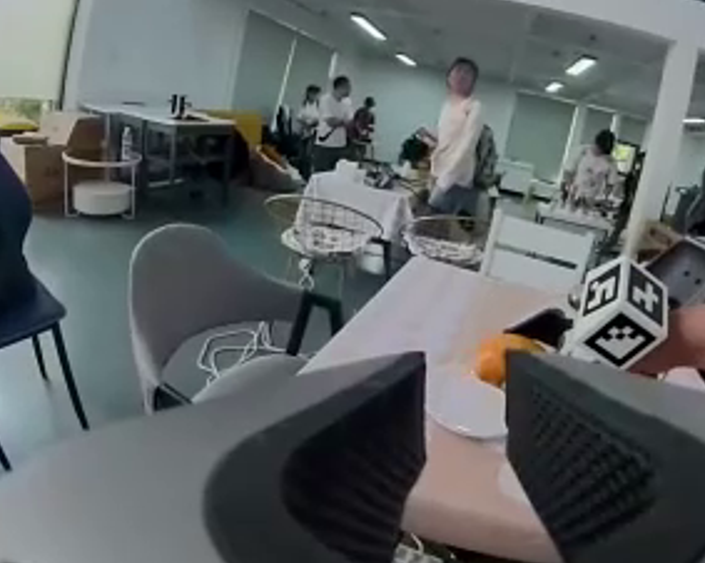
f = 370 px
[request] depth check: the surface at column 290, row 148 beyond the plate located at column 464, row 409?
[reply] Yes
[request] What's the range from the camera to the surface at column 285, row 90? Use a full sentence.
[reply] The camera's distance to the surface at column 285, row 90 comes out to 619cm.
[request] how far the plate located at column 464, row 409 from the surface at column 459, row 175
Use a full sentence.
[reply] The 3D distance between the plate located at column 464, row 409 and the surface at column 459, row 175 comes to 199cm.
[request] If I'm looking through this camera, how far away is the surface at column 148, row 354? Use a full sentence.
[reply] From the viewpoint of this photo, the surface at column 148, row 354 is 74cm away.
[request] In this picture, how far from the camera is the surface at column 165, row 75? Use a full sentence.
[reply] The range from the camera to the surface at column 165, row 75 is 389cm.
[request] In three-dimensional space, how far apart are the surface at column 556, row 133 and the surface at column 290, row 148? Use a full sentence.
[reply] The distance of the surface at column 556, row 133 from the surface at column 290, row 148 is about 473cm.
